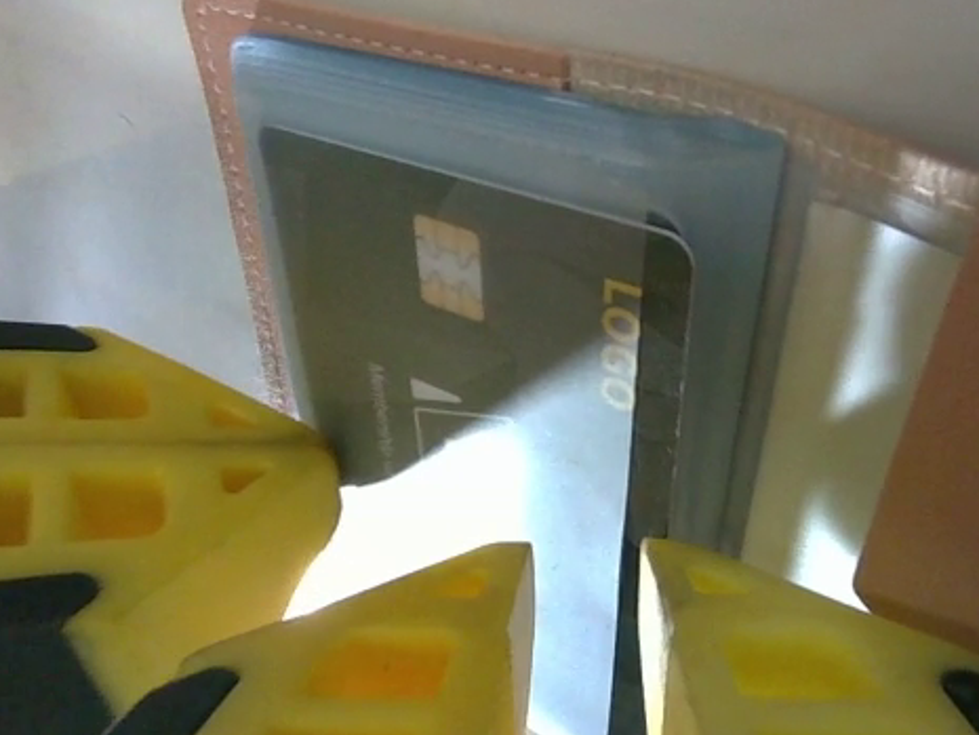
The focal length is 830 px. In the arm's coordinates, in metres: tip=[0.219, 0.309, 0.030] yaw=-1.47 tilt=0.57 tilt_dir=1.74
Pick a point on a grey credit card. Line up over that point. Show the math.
Grey credit card: pixel (462, 306)
Spot straight below the gripper: (615, 550)
Gap right in the image ≈ -0.018 m
Gap up in the image ≈ 0.030 m
Image right, in the arm's axes = (cos(yaw), sin(yaw)) = (cos(-1.47), sin(-1.47)) = (0.101, -0.995)
Image up, in the arm's axes = (-sin(yaw), cos(yaw)) = (0.995, 0.101)
Move = gap right · image right + gap up · image up = -0.018 · (0.101, -0.995) + 0.030 · (0.995, 0.101) = (0.028, 0.021) m
Goal = tip + move = (0.219, 0.309) + (0.028, 0.021) = (0.247, 0.330) m
Distance to move = √(0.028² + 0.021²) = 0.035 m
Lined up before moving (within 0.02 m)? 0.035 ≥ 0.02, so no
